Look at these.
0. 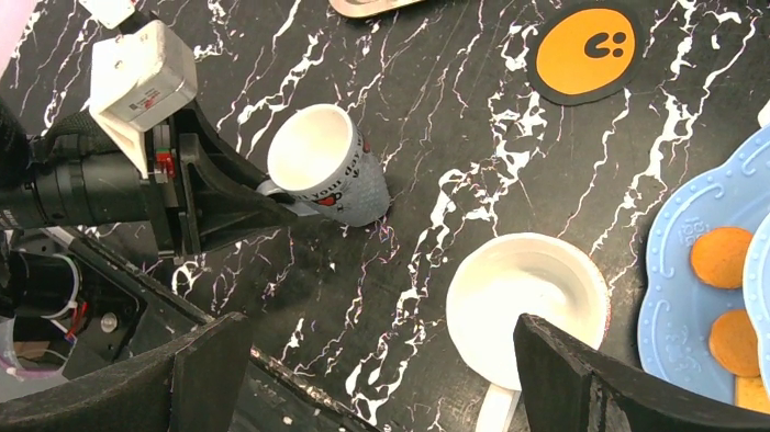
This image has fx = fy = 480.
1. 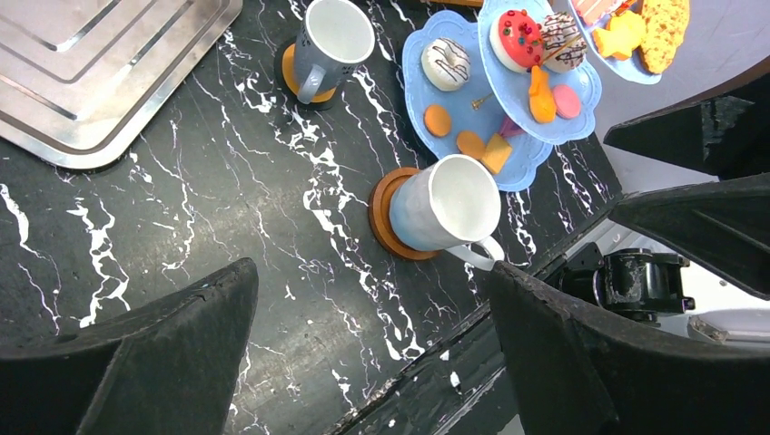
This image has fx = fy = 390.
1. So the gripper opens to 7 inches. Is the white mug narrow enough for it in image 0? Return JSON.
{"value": true}
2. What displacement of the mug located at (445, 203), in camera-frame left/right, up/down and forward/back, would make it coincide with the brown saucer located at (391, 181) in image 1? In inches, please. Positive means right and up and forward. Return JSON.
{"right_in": -2.0, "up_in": 1.1, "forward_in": 2.4}
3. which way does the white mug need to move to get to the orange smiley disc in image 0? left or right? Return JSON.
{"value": "right"}
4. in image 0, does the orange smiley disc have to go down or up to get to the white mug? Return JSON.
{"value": "down"}
